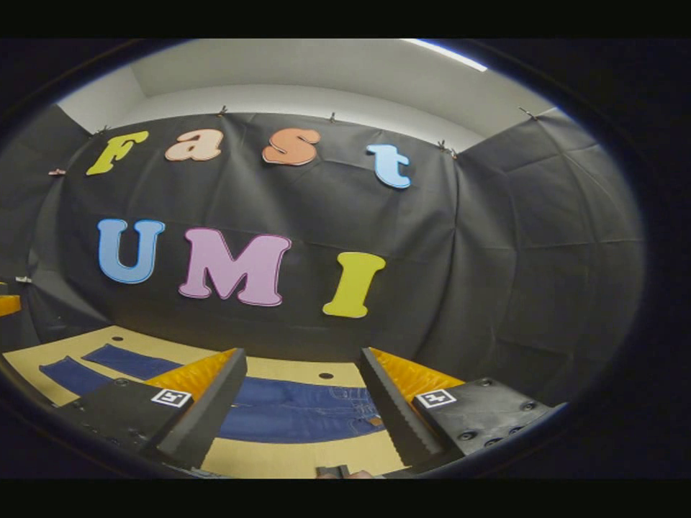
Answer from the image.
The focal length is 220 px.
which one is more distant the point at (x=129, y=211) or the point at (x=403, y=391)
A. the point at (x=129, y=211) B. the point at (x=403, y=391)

A.

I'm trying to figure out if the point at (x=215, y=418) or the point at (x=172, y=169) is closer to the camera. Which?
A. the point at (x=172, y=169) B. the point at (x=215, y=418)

B.

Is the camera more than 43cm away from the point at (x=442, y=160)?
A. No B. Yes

B.

